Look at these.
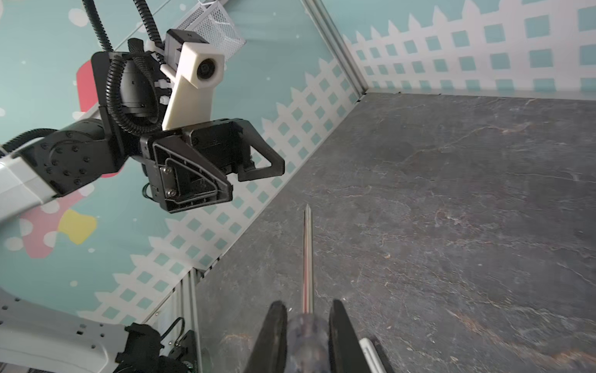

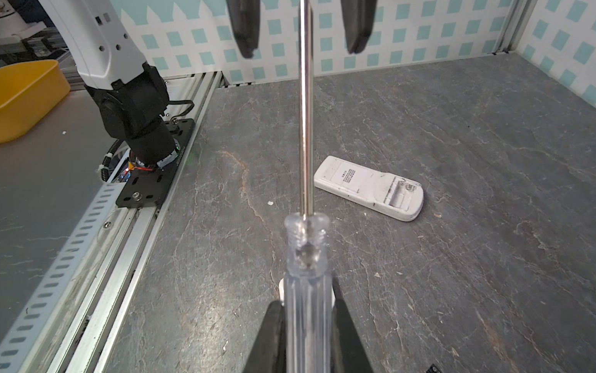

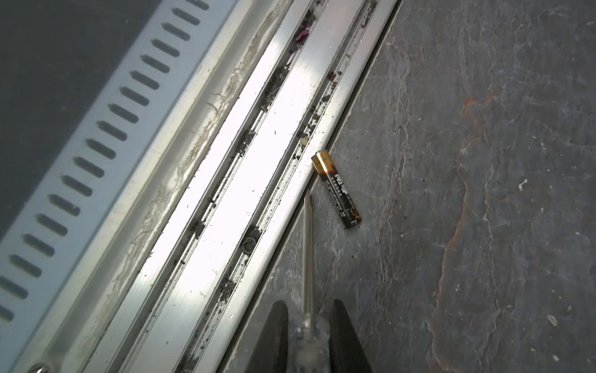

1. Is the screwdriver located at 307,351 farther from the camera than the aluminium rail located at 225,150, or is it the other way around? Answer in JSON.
{"value": "aluminium rail"}
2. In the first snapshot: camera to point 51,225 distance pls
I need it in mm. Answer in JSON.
{"value_mm": 617}
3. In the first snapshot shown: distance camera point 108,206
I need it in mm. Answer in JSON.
{"value_mm": 650}
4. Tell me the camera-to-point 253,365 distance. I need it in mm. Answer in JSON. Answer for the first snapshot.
{"value_mm": 64}
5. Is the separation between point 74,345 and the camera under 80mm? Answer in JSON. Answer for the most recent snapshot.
{"value": false}
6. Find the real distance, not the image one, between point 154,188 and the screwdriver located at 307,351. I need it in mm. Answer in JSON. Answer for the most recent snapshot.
{"value_mm": 117}
